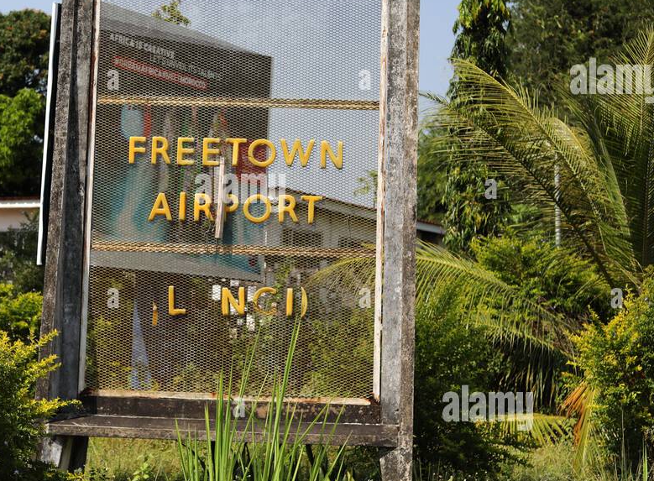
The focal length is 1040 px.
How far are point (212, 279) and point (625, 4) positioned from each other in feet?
97.5

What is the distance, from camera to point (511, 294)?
1152 centimetres

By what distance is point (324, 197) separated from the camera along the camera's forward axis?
6.96 m

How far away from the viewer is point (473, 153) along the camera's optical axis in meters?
11.4

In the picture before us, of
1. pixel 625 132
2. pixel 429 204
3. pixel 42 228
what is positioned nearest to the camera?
pixel 42 228

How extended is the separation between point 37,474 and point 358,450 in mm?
3854

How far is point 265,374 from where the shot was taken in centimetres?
681

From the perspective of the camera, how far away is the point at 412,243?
6.79m

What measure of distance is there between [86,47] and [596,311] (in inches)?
295

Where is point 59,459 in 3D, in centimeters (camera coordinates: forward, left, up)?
(651, 169, -139)

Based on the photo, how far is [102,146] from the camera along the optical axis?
691 centimetres

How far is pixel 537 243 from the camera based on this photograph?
13.4 m

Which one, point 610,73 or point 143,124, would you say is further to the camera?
point 610,73

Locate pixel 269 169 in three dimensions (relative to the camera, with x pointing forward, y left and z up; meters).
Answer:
(6.96, 0.39, 0.47)

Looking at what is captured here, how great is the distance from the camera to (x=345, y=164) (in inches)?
273

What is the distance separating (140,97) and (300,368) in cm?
210

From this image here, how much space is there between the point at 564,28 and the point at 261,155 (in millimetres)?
29065

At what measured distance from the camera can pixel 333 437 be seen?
21.5ft

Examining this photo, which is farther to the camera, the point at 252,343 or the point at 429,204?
the point at 429,204

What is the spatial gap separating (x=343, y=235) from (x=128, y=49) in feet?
6.30

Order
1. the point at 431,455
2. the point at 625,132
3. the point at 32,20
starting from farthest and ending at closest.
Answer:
the point at 32,20 → the point at 625,132 → the point at 431,455

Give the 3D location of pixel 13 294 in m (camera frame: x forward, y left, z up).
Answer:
(13.16, 4.02, -0.69)

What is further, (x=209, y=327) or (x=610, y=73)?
(x=610, y=73)
